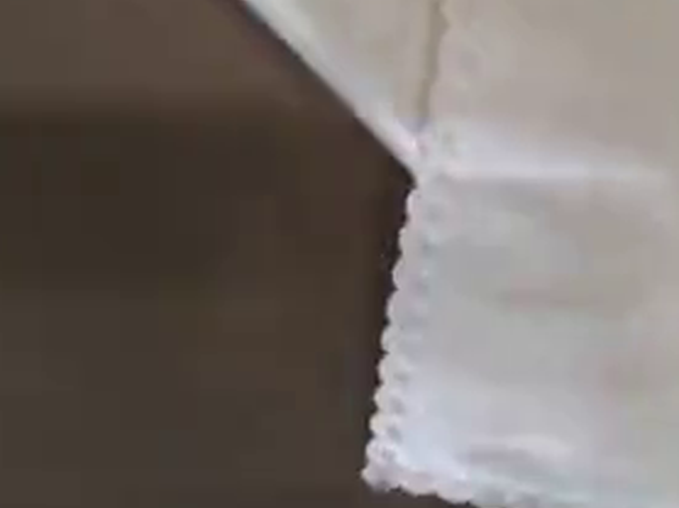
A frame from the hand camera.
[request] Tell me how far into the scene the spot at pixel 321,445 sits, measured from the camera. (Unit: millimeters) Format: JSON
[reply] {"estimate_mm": 180}
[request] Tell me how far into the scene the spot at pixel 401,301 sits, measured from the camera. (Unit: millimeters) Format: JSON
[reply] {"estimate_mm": 174}
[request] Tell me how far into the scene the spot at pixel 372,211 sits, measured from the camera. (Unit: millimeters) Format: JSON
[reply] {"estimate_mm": 169}
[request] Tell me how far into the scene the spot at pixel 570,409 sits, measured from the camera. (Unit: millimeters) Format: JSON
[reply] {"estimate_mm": 186}
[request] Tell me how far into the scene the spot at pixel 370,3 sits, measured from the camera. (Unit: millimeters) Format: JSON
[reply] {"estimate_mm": 157}
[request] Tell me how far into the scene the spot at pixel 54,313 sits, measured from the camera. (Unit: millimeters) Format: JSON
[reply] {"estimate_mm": 166}
